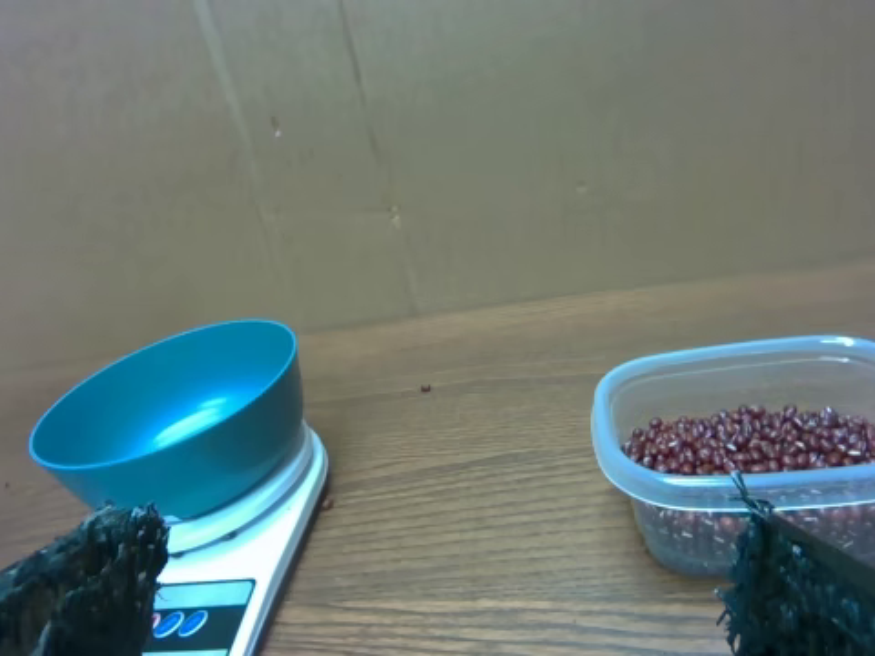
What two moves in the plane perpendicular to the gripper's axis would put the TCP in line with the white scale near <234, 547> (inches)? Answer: left: 5.2 in / down: 7.6 in
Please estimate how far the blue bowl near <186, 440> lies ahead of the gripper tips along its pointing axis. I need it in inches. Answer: roughly 7.3 in
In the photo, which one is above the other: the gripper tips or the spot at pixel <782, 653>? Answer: the gripper tips
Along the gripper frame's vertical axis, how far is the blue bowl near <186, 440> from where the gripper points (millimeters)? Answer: down: 114 mm
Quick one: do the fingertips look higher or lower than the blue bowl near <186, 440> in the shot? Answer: lower
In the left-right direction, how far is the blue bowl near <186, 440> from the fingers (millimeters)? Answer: left: 143 mm
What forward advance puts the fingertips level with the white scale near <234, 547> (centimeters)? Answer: roughly 18.9 cm
